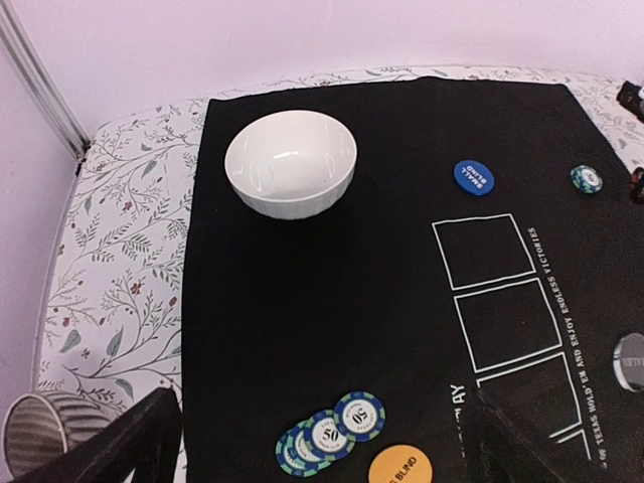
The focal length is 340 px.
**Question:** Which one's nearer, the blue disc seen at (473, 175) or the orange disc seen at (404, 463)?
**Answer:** the orange disc

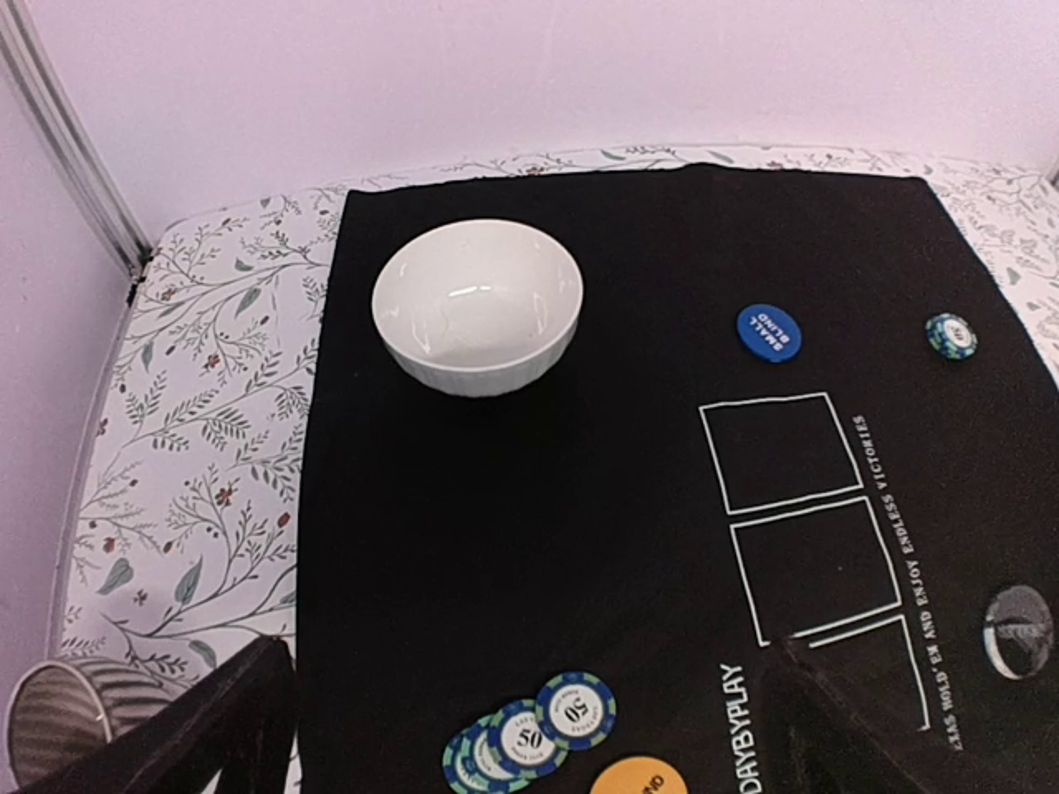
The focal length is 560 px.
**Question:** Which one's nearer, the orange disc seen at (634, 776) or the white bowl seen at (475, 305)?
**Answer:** the orange disc

